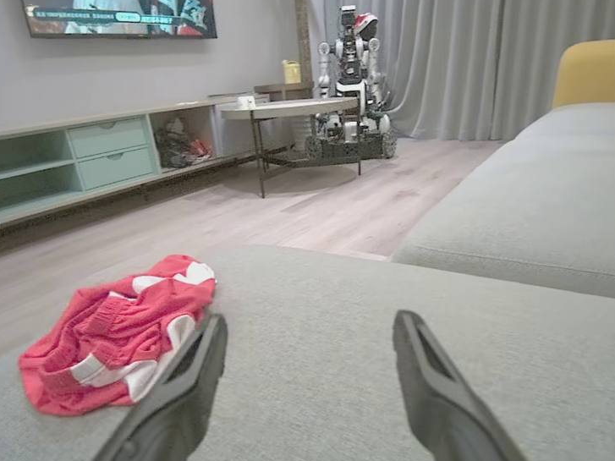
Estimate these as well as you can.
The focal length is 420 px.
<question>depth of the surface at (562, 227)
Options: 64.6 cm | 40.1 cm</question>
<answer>64.6 cm</answer>
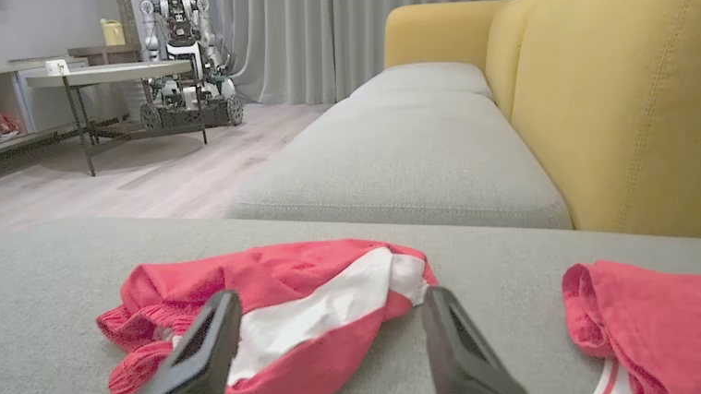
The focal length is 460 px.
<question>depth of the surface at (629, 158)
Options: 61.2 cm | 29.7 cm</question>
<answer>61.2 cm</answer>
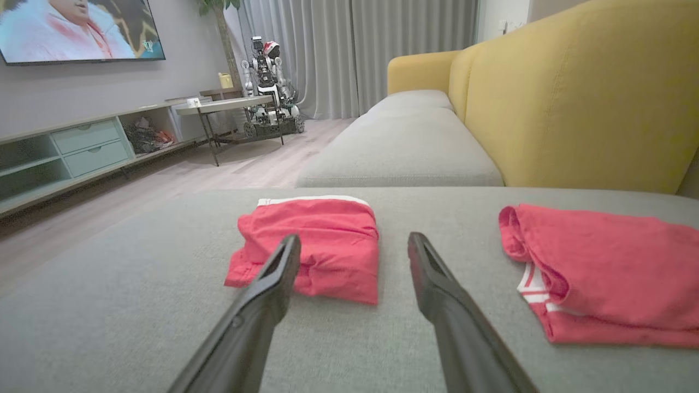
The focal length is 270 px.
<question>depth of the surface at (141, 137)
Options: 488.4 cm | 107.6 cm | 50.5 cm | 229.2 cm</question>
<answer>229.2 cm</answer>
